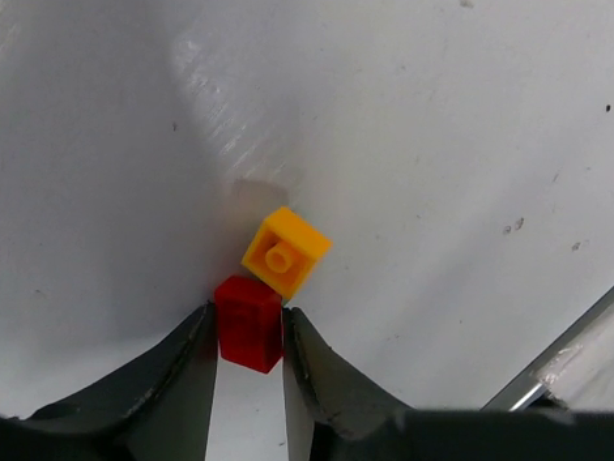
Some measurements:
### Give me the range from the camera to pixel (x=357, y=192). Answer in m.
The camera is 0.149 m from pixel (x=357, y=192).

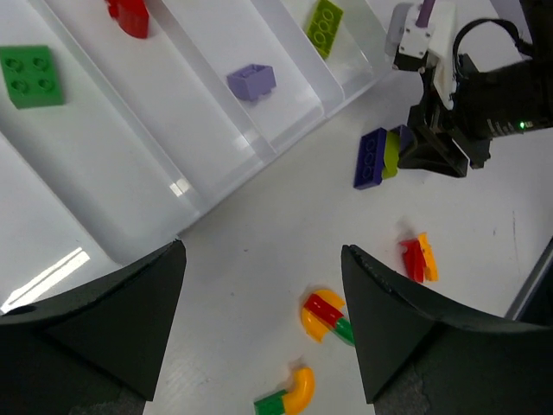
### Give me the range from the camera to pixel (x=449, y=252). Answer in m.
The camera is 0.427 m from pixel (x=449, y=252).

